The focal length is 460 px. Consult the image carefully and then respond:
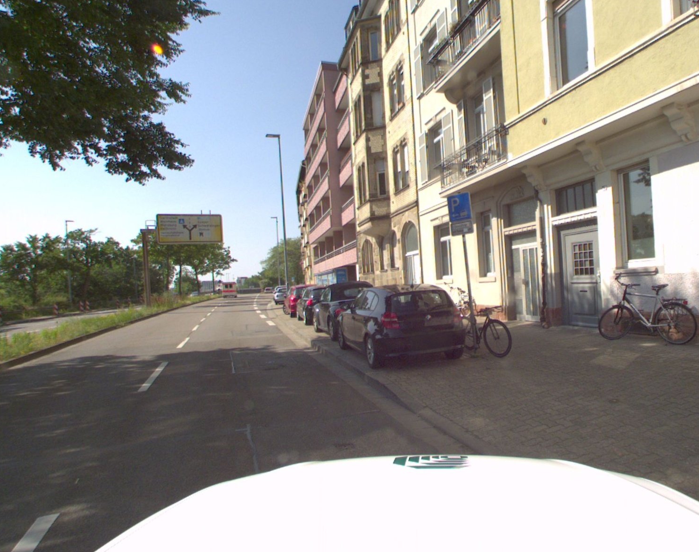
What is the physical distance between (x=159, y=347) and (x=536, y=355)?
10961mm

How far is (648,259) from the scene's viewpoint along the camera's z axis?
810 cm

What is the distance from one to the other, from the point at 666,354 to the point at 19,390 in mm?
10834

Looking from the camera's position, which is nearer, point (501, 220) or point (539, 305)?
point (539, 305)

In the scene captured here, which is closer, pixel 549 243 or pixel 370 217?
pixel 549 243

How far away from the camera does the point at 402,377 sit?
6882 mm

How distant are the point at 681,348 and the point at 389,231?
54.4 feet

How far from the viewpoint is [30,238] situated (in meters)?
51.3

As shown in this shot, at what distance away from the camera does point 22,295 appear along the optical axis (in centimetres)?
5524

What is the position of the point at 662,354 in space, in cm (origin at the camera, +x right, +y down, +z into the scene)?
(486, 120, 635)

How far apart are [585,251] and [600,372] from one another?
15.9ft

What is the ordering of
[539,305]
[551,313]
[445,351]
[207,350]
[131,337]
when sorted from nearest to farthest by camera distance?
[445,351] < [551,313] < [539,305] < [207,350] < [131,337]

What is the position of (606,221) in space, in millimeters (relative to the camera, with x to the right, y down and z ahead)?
(5437, -1140, 8861)

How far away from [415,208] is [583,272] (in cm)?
902

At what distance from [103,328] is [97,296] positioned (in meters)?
56.0

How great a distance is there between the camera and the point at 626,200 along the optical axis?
8.78 meters

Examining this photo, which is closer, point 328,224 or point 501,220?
point 501,220

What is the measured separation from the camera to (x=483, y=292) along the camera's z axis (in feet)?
45.4

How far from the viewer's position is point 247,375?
8.73 meters

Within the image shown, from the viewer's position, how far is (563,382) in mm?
5706

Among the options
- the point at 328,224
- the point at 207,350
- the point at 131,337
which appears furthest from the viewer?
the point at 328,224

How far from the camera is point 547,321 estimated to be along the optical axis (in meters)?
10.8

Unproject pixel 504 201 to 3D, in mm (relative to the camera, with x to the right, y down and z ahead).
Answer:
(4512, -2118, 12540)
